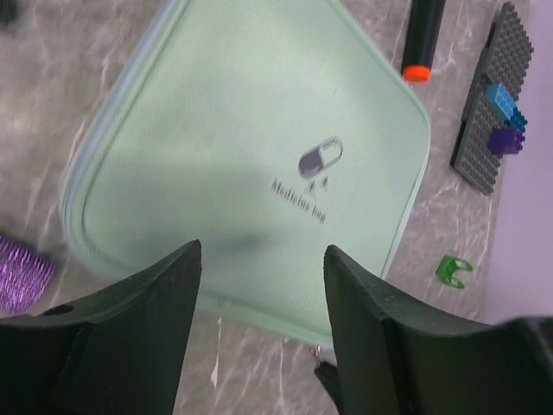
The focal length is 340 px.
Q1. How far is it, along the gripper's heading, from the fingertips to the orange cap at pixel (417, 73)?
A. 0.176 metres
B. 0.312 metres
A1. B.

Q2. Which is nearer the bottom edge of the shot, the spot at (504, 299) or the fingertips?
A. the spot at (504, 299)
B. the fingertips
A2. A.

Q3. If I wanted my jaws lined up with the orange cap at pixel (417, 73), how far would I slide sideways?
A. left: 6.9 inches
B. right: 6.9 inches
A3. B.

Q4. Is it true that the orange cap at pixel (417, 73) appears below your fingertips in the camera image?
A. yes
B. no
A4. B.

